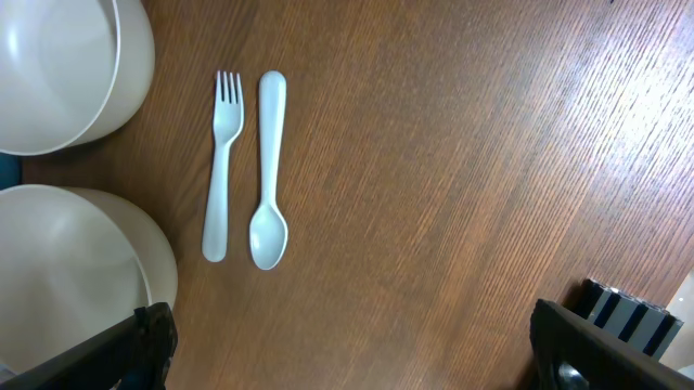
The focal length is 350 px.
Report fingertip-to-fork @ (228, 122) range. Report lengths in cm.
The gap is 23.6 cm.
